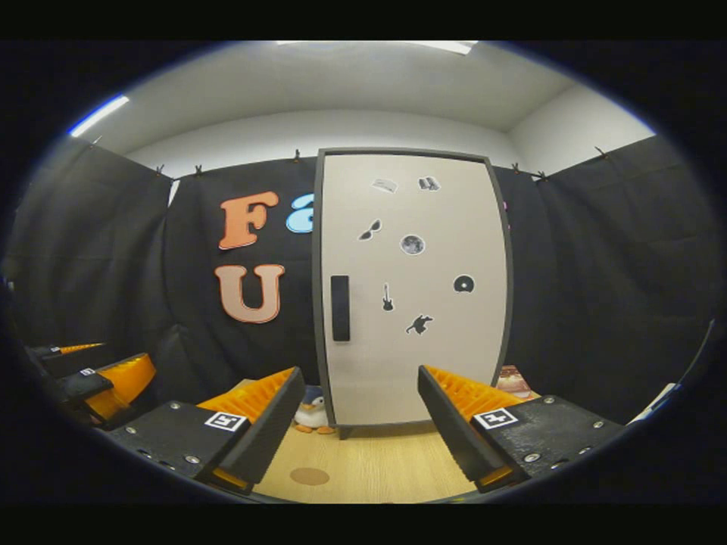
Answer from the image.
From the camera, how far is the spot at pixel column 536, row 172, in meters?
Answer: Its depth is about 1.283 metres.
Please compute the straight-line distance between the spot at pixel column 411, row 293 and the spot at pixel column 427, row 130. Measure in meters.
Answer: It comes to 2.008 metres.
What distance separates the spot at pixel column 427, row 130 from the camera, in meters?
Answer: Somewhere near 1.734 metres.
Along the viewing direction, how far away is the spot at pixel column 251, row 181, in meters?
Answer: Maybe 1.030 metres.
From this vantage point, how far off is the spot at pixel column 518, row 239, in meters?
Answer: 1.101 metres from the camera.
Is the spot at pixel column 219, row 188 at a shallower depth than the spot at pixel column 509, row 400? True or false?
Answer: False.
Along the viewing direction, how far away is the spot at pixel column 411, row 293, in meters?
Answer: It's roughly 0.443 metres from the lens.
